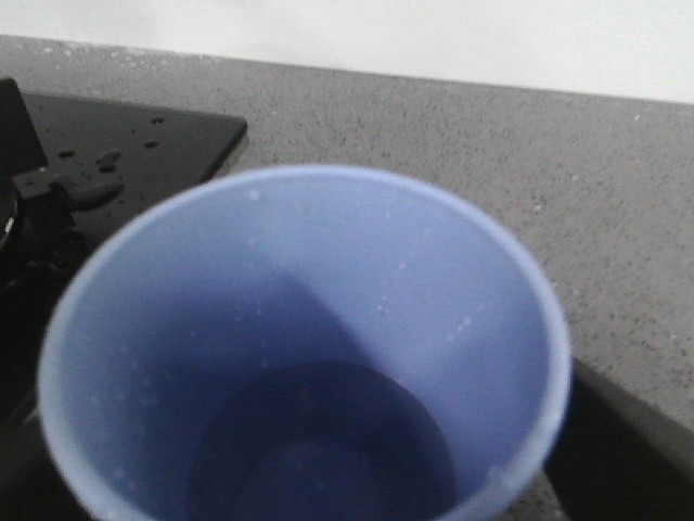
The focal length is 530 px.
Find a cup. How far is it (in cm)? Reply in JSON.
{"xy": [299, 342], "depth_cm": 14.8}
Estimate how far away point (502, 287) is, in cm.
10.6
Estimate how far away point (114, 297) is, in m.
0.096
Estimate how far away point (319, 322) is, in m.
0.145
